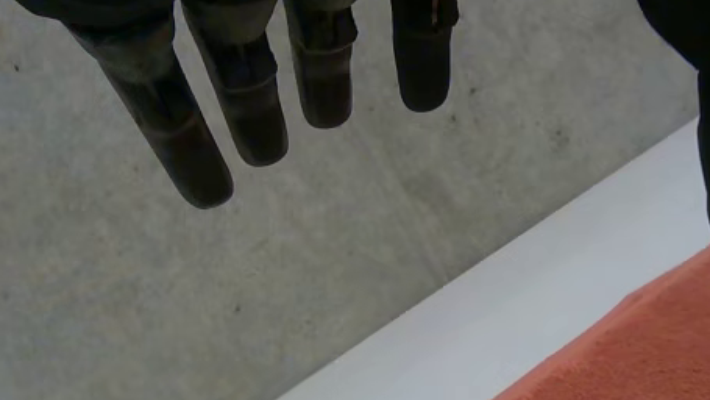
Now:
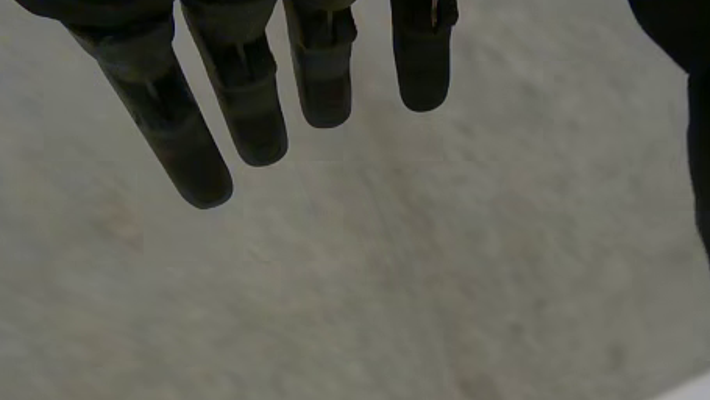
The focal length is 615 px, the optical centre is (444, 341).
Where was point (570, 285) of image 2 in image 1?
[501, 67]
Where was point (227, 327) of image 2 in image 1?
[146, 148]
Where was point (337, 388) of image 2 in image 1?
[277, 201]
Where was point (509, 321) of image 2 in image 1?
[443, 112]
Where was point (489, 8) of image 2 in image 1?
out of view
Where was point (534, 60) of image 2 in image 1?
out of view
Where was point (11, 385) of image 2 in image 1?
out of view
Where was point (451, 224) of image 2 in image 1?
[365, 11]
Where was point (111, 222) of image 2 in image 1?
out of view
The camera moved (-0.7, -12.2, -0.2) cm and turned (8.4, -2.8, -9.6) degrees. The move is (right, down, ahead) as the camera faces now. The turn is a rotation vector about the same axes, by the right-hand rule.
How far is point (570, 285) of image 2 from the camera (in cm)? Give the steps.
Match in image 1: (501, 67)
Lens distortion: small
With the camera's turn undone = (501, 67) rotated by (-8.4, 2.8, 9.6) degrees = (563, 182)
Disparity in y = 182 - 285 = -103 px
Pixels from centre = 182 - 341 = -159 px
Depth = (focal length × move down - pixels from centre × move ahead) / disparity = (615 × (-12.2) - (-159) × (-0.2)) / (-103) = (-7503 - 31.8) / (-103) = -7534.8 / (-103) = 73.2 cm
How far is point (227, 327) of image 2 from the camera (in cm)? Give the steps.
Match in image 1: (146, 148)
Lens distortion: small
With the camera's turn undone = (146, 148) rotated by (-8.4, 2.8, 9.6) degrees = (219, 205)
Disparity in y = 205 - 327 = -122 px
Pixels from centre = 205 - 341 = -136 px
Depth = (focal length × move down - pixels from centre × move ahead) / disparity = (615 × (-12.2) - (-136) × (-0.2)) / (-122) = (-7503 - 27.2) / (-122) = -7530.2 / (-122) = 61.7 cm
